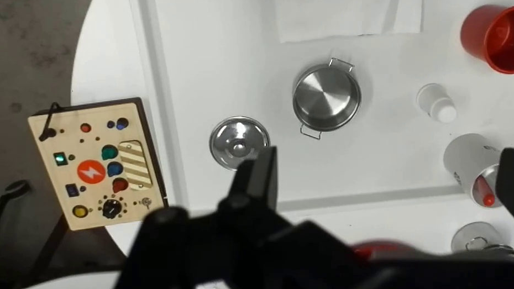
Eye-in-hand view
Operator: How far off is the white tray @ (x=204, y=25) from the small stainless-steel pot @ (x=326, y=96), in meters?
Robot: 0.205
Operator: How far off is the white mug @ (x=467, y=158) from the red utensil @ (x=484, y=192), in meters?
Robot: 0.062
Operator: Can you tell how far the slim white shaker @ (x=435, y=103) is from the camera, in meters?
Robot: 0.579
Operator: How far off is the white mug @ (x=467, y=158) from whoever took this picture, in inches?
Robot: 23.8
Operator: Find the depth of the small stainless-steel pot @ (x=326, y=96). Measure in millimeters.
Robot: 614
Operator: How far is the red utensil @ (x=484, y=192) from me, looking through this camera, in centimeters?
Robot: 55.9
